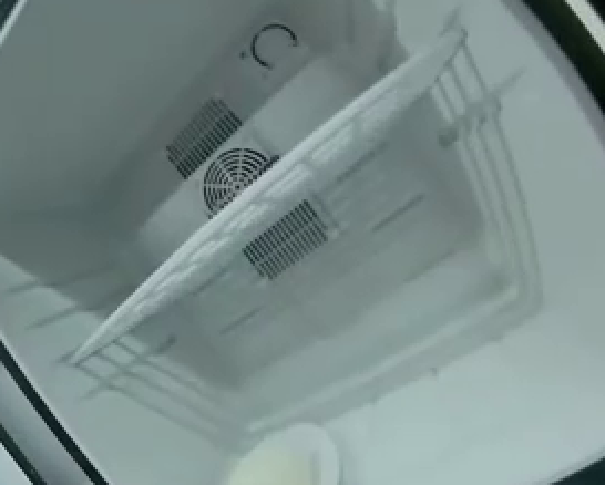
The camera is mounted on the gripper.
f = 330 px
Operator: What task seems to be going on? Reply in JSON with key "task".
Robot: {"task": "reaching into or looking inside a small white cooler or mini fridge"}
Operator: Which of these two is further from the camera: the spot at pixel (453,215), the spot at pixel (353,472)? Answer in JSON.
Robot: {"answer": "spot at pixel (453,215)"}
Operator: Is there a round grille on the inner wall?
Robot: Yes, there is a round grille on the inner wall.
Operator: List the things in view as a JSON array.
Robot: ["white compartment interior", "white wire basket or rack", "round fan grille", "slotted vents", "pale rounded object"]
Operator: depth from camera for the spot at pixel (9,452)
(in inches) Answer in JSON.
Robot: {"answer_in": 24.6}
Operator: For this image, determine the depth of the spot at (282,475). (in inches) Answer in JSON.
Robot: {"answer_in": 8.4}
